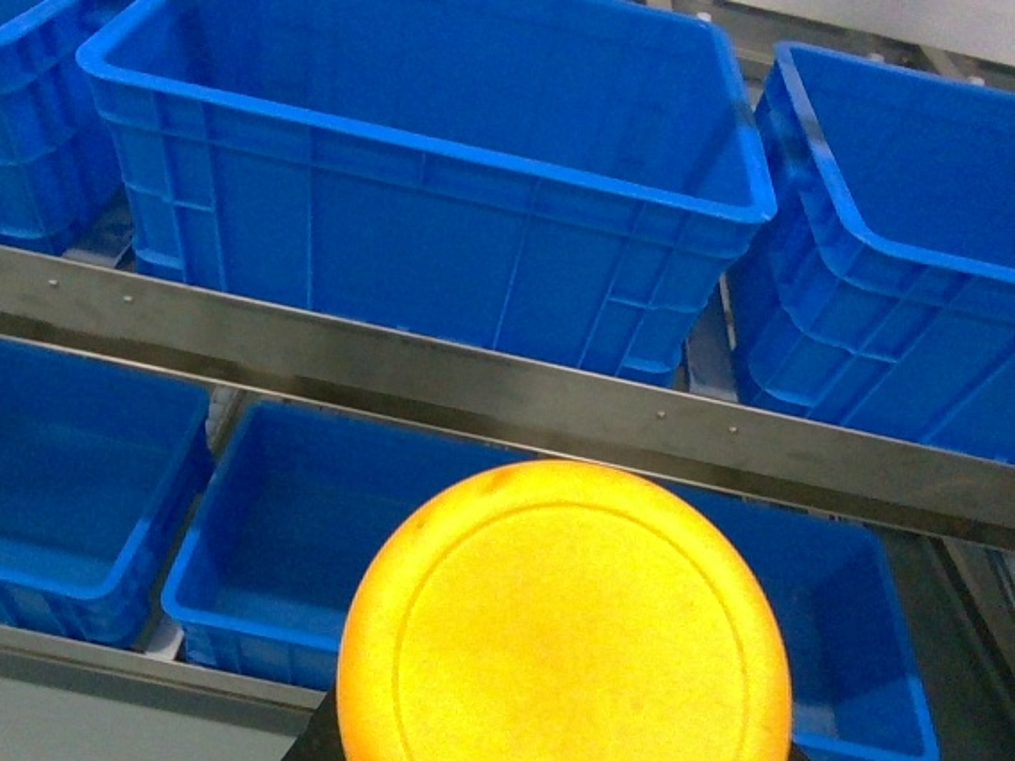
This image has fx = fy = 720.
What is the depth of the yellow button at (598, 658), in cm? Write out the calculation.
Actual span ≈ 4.2 cm
Opposite edges: (338, 658), (787, 658)
Apparent span = 787 − 338 = 449 px
Depth = focal length × actual span / apparent span = 720 × 4.2 / 449 = 6.7 cm
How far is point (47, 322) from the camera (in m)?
0.54
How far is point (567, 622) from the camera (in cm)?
6.8
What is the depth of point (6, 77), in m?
0.42
